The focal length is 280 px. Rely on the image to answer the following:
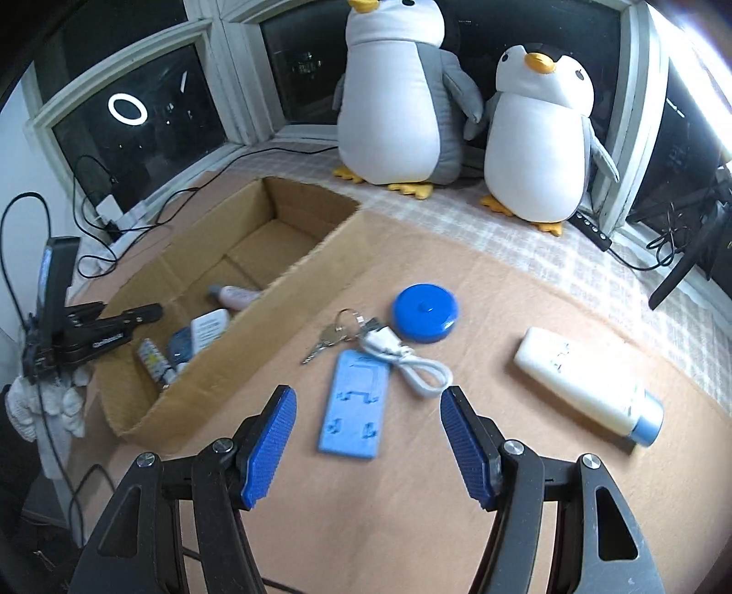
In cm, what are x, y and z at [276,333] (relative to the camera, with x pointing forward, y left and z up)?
(20.2, 6.8, -1.2)

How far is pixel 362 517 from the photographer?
0.480ft

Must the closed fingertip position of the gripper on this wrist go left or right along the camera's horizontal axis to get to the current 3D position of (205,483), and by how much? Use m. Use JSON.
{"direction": "left", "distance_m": 0.044}

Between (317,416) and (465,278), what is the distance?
17.0 cm

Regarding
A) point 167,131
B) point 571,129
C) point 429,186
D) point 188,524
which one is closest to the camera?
point 188,524

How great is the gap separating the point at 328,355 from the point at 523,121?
0.934 feet

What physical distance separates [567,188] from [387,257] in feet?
0.683

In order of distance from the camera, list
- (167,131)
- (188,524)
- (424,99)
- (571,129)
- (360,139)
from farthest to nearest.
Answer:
(167,131), (360,139), (424,99), (571,129), (188,524)

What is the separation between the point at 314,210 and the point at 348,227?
0.088 meters

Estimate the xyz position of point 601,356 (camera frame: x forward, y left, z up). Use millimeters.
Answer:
(179, -200, -33)

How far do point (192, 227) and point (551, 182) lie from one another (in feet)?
1.237

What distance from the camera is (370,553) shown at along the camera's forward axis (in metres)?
0.131

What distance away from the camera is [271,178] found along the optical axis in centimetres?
27.9

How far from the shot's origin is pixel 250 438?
7.9cm

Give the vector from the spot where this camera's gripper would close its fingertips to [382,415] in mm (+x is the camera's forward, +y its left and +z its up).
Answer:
(51, -9, -29)

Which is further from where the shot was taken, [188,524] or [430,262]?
[430,262]

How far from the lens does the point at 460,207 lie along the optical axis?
0.306 m

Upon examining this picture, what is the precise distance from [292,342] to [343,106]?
308mm

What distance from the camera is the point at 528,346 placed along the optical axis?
0.179m

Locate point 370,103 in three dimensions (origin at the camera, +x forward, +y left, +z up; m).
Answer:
(0.254, -0.003, 0.243)

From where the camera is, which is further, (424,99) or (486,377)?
(424,99)

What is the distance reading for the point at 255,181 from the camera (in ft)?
0.918

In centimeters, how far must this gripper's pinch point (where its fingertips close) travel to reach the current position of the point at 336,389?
6.9

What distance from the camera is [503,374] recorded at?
0.616ft

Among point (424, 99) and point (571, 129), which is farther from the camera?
point (424, 99)

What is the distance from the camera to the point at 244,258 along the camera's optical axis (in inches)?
11.28

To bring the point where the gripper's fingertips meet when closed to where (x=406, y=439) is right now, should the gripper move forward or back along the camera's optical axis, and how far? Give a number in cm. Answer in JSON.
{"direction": "forward", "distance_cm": 4.4}
